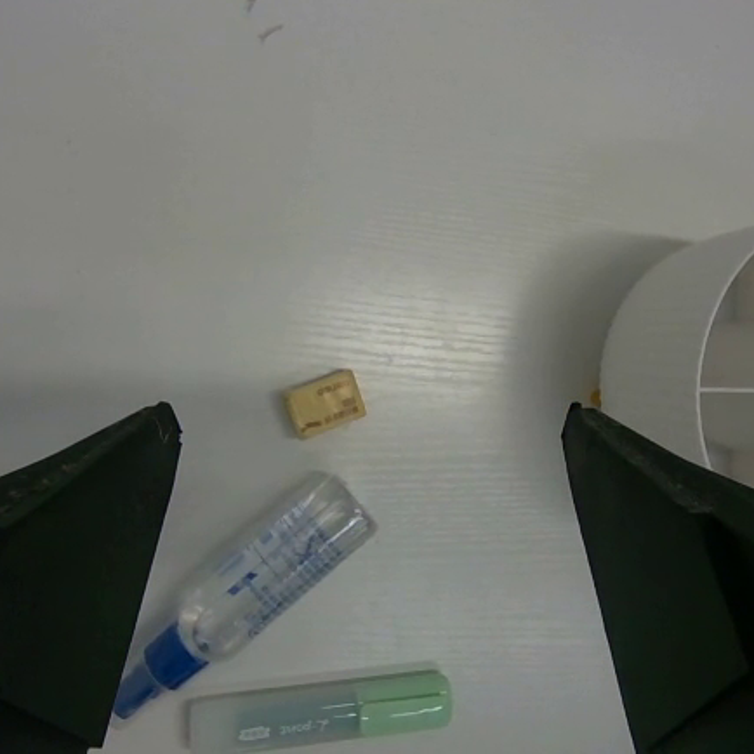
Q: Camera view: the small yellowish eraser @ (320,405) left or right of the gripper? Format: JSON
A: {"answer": "left"}
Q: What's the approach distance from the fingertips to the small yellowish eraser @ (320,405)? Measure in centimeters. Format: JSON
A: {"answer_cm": 9.0}
